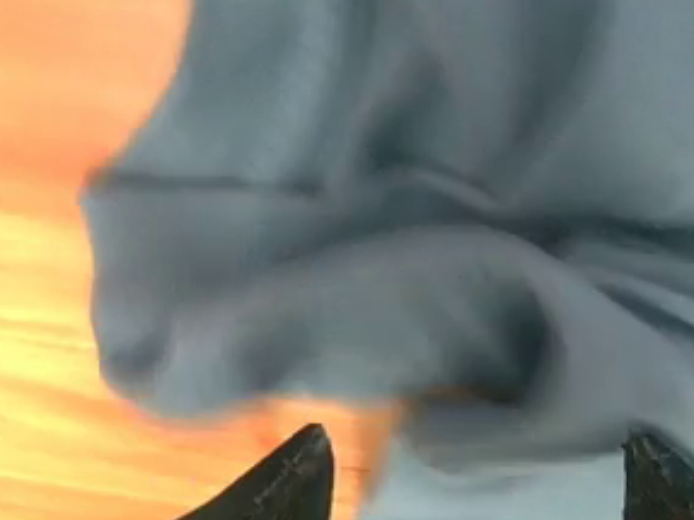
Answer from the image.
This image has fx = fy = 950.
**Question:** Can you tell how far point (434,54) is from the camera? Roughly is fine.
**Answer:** 16cm

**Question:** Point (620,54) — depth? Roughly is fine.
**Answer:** 15cm

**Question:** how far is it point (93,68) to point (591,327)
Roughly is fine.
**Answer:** 10cm

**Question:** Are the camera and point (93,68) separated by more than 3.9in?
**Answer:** yes

